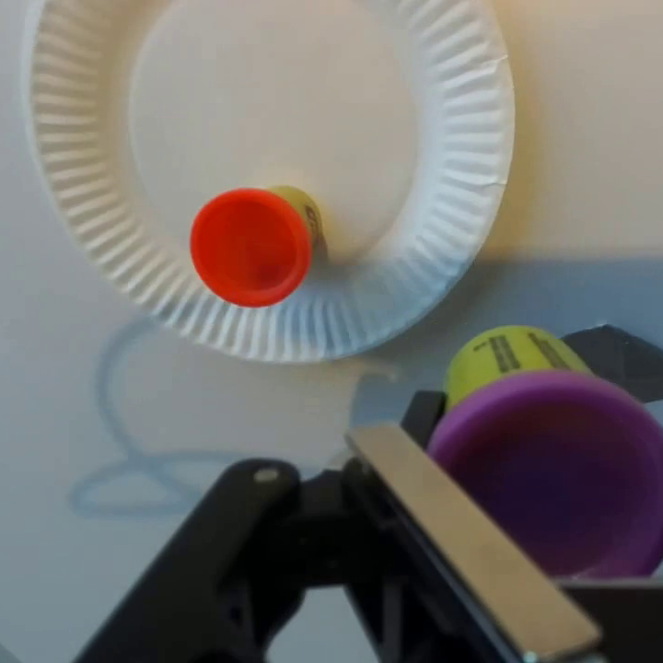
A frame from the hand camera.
1. If the camera were pointing due south, would the red lid at (248, 240) be west or east of the purple lid at (551, 445)?
[1] west [2] east
2
2. Does the purple lid at (551, 445) miss out on being the more distant of it and the red lid at (248, 240) from the lens?
[1] yes [2] no
1
3. If the red lid at (248, 240) rolls and bumps the purple lid at (551, 445), does the purple lid at (551, 445) get pushed left or right as the camera sees it?
[1] left [2] right
2
